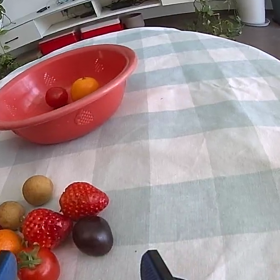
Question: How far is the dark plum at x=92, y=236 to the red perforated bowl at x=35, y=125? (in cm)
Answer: My estimate is 11.7 centimetres.

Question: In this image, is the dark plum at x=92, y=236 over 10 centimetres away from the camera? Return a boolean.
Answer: true

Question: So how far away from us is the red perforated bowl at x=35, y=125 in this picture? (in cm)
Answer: The red perforated bowl at x=35, y=125 sits about 21.8 centimetres away.

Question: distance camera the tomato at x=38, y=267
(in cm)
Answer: The depth is 13.9 centimetres.

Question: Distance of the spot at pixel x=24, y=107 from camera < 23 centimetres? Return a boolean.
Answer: false

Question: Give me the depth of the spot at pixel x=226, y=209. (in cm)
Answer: It's roughly 18.1 centimetres from the lens.

